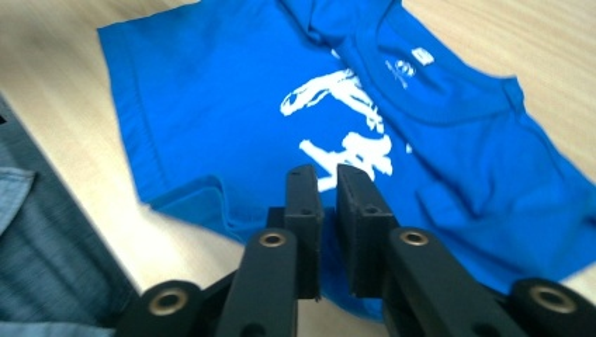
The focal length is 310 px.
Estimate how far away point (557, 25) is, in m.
0.26
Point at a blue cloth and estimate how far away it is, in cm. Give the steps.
Position in the image: (245, 101)
Edges: (112, 82), (578, 172)
Size in the image = sqrt((578 - 112)^2 + (172 - 82)^2) = 475 px
True size ≈ 32.4 cm
Depth = focal length * true size / size in the image = 310 * 32.4 / 475 = 21.1 cm
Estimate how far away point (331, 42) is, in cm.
23.9
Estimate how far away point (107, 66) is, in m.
0.24
